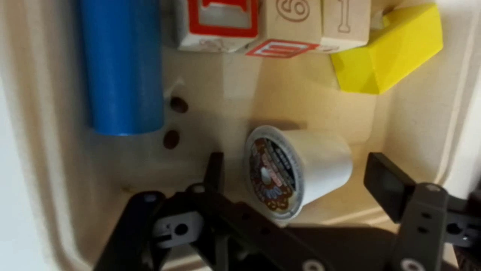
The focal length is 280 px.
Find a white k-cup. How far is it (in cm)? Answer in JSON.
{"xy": [325, 162], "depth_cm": 13.5}
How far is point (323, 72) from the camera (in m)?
0.17
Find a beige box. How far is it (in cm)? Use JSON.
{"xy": [417, 113], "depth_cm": 19.9}
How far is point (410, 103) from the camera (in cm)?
20.0
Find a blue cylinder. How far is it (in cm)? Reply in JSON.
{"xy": [124, 71], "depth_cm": 10.9}
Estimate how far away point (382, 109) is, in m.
0.21
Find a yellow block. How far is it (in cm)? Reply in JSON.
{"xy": [391, 53], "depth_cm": 15.4}
